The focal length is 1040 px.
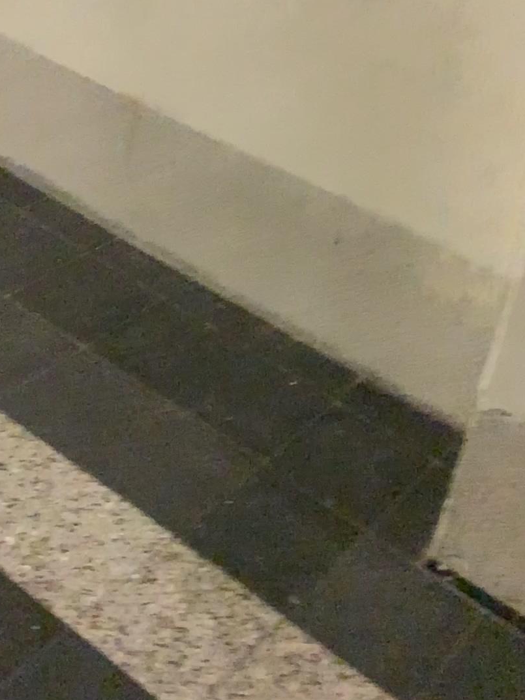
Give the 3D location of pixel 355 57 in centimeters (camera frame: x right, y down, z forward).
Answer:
(14, -44, 154)

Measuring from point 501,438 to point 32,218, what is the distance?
114 centimetres

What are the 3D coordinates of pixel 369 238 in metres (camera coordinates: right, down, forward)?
(0.17, -0.18, 1.67)

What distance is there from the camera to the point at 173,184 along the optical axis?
191 centimetres

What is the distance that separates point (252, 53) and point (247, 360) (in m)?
0.53

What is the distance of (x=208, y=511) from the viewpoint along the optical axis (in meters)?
1.55

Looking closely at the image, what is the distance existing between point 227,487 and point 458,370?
0.42 metres

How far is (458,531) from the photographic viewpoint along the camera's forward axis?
4.87 ft

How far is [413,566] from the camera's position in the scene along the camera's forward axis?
152 cm

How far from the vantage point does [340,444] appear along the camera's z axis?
1.70m

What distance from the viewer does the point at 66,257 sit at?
201 cm

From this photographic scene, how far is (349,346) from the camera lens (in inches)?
71.6

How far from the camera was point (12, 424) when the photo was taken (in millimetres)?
1653

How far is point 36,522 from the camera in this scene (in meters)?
1.50

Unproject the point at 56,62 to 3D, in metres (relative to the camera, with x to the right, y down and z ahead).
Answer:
(-0.39, -0.55, 1.97)
